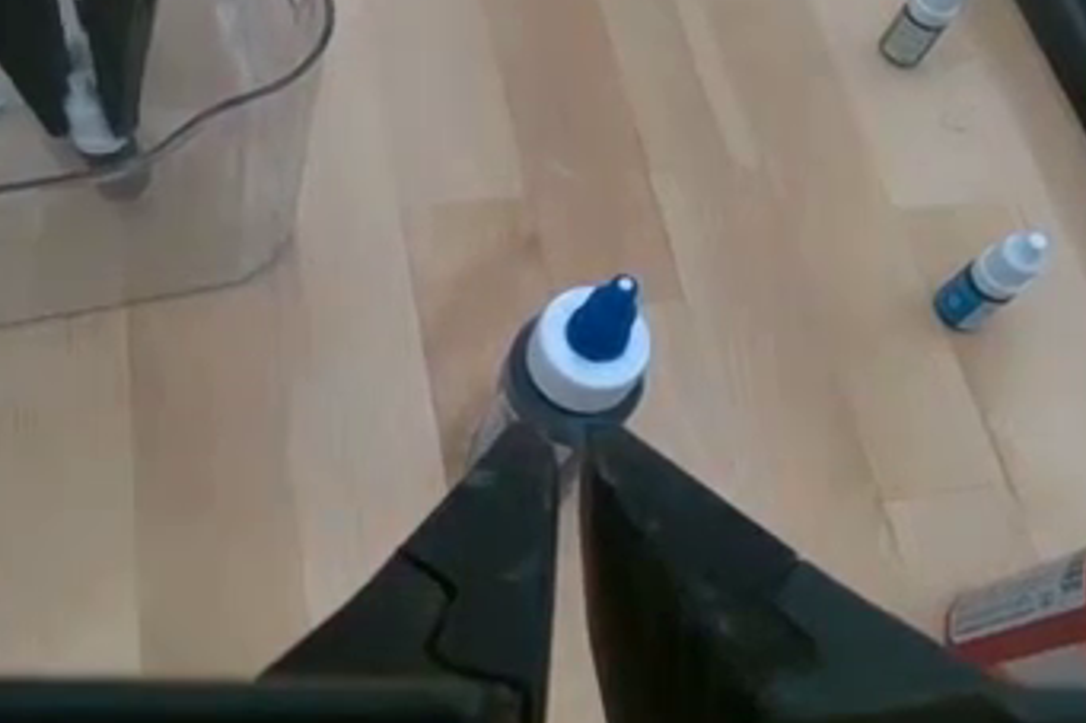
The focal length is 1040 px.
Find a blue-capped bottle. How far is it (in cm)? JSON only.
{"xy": [992, 281], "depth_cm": 33.9}
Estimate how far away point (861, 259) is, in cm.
36.9
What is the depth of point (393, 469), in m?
0.31
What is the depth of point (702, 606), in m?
0.07
